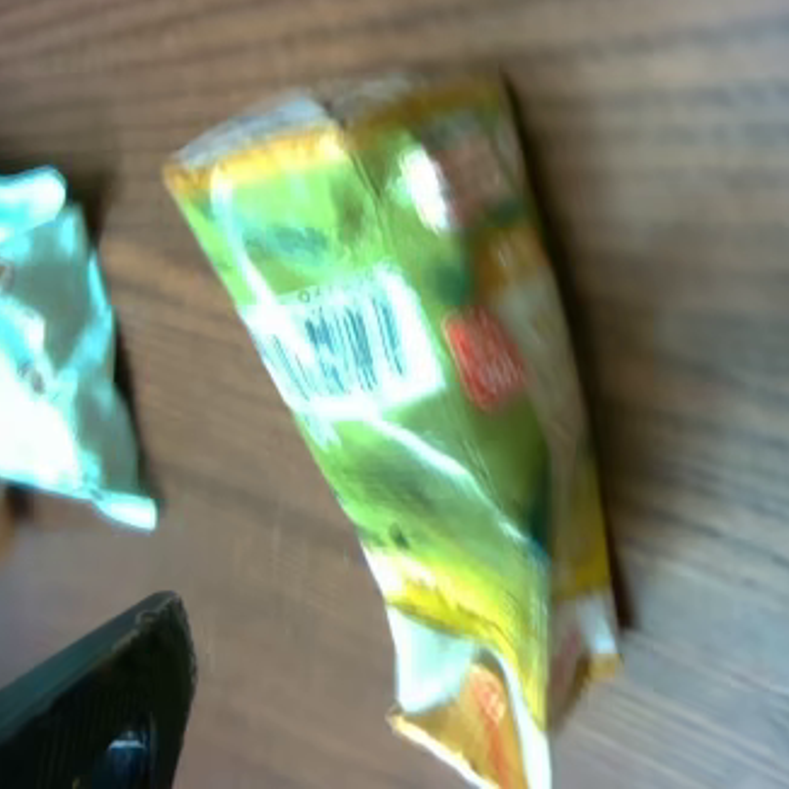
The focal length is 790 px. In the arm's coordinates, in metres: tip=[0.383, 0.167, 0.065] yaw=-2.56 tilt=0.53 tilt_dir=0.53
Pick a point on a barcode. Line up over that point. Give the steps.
Barcode: pixel (344, 344)
Going straight down, the gripper lands at: (685, 399)
Gap right in the picture ≈ -0.039 m
Gap up in the picture ≈ 0.022 m
Picture right, in the arm's axes = (cos(yaw), sin(yaw)) = (cos(-2.56), sin(-2.56)) = (-0.836, -0.549)
Picture up, in the arm's axes = (-sin(yaw), cos(yaw)) = (0.549, -0.836)
Move = gap right × picture right + gap up × picture up = -0.039 × (-0.836, -0.549) + 0.022 × (0.549, -0.836) = (0.045, 0.003) m
Goal = tip + move = (0.383, 0.167) + (0.045, 0.003) = (0.428, 0.170) m
Distance to move = √(0.045² + 0.003²) = 0.045 m
Lined up to begin with (within 0.02 m)? 0.045 ≥ 0.02, so no
